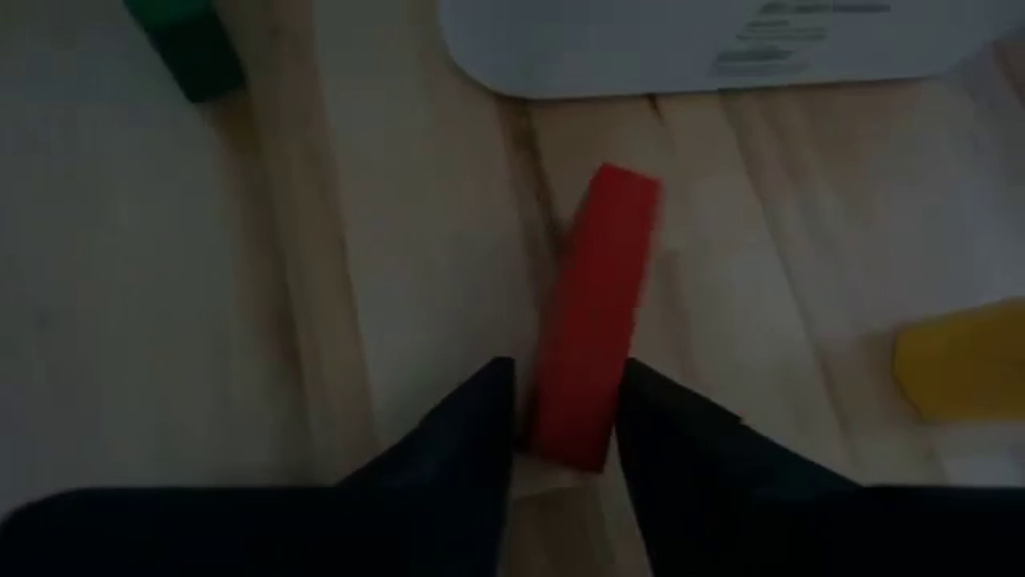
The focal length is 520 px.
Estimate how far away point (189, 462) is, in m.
0.102
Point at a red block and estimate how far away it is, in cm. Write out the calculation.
Location: (588, 322)
Endpoints: (559, 462), (623, 169)
Size in the image = sqrt((623 - 559)**2 + (462 - 169)**2) = 300 px
Physical size ~ 5.8 cm
Distance = focal length * physical size / size in the image = 520 * 5.8 / 300 = 10.1 cm
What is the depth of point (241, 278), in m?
0.113
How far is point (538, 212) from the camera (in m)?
0.130
